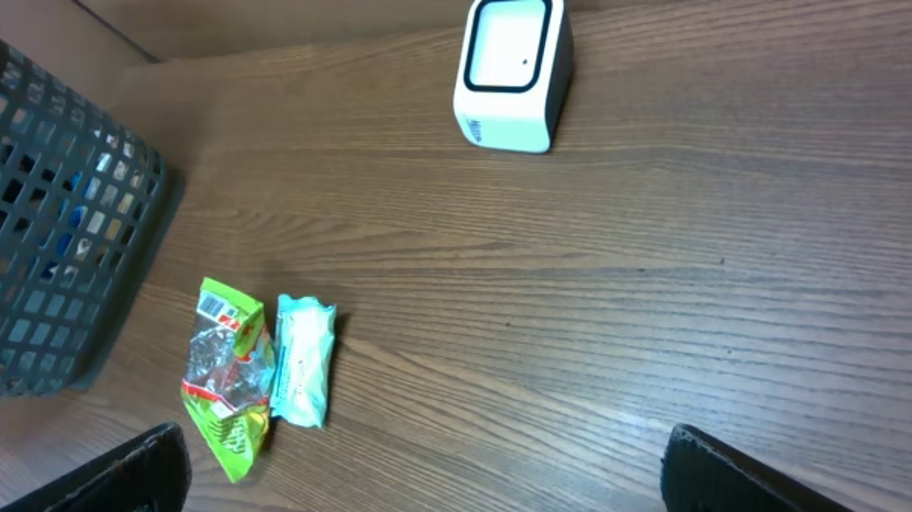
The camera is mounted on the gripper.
1. How far ahead of the fingertips, along the gripper's axis, is the green packet at pixel 226,380?
A. 0.313 m
B. 0.210 m
A. 0.313 m
2. Operator check: the green packet at pixel 226,380 left or right of TCP?
A. left
B. right
A. left
